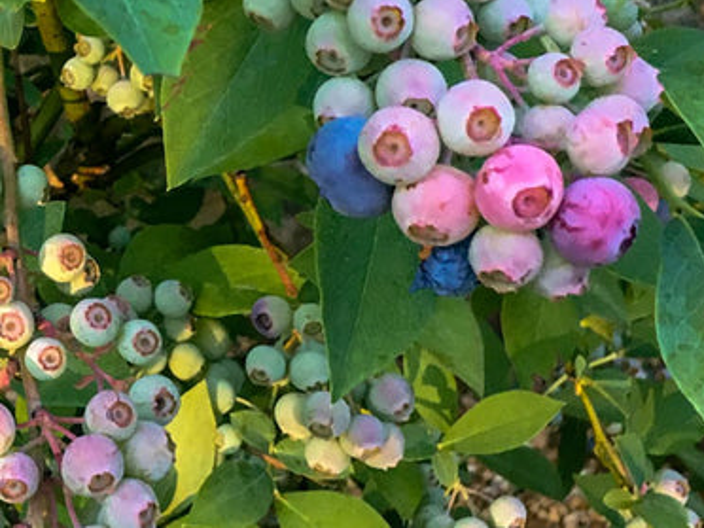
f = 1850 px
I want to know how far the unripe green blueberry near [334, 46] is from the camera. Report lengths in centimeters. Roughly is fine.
About 30 cm.
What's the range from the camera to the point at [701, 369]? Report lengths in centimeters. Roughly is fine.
29 cm, roughly.
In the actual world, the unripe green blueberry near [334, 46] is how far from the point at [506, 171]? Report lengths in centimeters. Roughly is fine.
4 cm
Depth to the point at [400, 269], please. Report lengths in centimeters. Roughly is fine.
It's about 34 cm away.
